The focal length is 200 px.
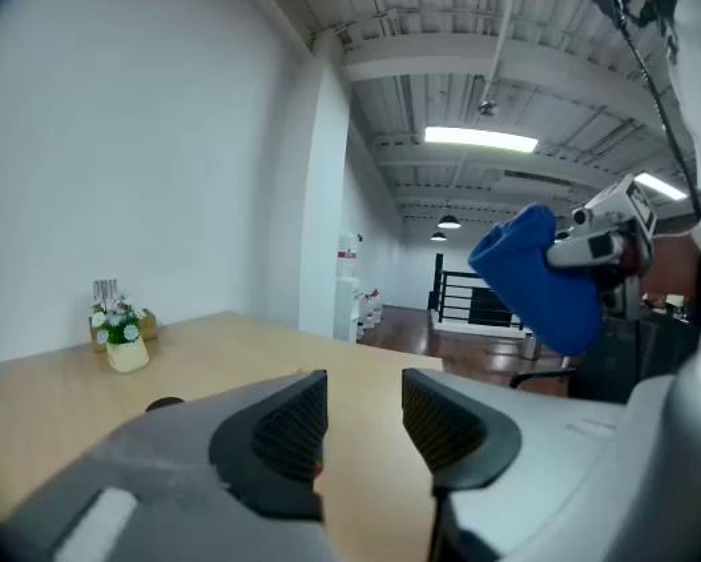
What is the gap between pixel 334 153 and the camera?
1.33 m

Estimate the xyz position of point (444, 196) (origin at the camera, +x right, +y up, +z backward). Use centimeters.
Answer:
(207.9, 184.7, -393.5)

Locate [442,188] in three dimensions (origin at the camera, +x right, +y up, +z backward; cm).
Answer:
(203.3, 203.5, -393.1)

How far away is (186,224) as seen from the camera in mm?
688

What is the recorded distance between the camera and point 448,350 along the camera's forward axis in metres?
2.30

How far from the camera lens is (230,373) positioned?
0.46 m

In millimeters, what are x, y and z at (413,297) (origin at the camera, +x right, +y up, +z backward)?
(1482, -406, -4648)

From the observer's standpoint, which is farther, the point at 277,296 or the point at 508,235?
the point at 277,296

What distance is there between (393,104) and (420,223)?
9.482 feet

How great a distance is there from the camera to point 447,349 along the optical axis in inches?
92.21

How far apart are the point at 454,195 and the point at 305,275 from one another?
4.10 m

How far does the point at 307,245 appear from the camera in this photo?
3.887 ft

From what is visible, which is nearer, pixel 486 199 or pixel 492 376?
pixel 492 376

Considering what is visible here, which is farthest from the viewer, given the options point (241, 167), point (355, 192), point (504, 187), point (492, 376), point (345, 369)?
point (504, 187)

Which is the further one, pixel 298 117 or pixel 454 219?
pixel 454 219

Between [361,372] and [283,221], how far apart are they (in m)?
0.96

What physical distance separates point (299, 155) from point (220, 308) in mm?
984

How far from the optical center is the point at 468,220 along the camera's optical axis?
425.0 cm

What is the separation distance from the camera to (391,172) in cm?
376.1

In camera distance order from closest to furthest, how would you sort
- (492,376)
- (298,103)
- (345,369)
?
(345,369) → (298,103) → (492,376)

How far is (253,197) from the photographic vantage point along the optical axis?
39.87 inches

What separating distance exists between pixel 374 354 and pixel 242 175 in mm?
1066

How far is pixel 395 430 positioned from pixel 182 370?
0.53 metres
